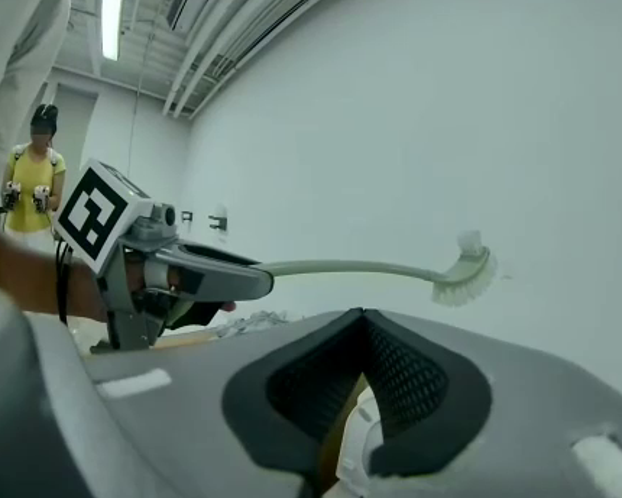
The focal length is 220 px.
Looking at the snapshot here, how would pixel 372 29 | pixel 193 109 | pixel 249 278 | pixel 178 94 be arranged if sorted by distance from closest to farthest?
pixel 249 278, pixel 372 29, pixel 178 94, pixel 193 109

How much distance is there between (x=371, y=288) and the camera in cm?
69.5

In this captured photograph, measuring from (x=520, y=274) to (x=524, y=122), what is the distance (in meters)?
0.38

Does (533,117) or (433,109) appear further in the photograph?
(433,109)

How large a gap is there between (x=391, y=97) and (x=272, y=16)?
4.318 feet

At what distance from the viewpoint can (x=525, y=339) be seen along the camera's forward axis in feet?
1.18

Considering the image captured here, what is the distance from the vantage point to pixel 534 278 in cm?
34.4

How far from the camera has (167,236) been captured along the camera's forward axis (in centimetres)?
21.2

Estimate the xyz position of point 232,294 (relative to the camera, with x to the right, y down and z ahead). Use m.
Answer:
(-0.064, 0.038, 0.183)

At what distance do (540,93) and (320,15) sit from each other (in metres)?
1.28

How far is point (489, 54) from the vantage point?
32.4 centimetres

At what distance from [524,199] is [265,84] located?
5.335 ft

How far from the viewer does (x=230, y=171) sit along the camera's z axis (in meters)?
1.64

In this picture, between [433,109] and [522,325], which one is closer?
[522,325]

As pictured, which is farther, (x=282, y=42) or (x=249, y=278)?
(x=282, y=42)

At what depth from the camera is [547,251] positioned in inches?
12.47

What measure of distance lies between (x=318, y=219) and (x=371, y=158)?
1.059 ft

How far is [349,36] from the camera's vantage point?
0.70 m

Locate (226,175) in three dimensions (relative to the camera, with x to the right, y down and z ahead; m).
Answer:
(-0.704, -0.565, 1.717)

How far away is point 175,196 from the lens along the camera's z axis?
3.26m

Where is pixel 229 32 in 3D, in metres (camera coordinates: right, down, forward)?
(-0.716, -1.533, 1.153)

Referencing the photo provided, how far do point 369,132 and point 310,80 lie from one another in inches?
21.72

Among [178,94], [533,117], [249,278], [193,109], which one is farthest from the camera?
[193,109]
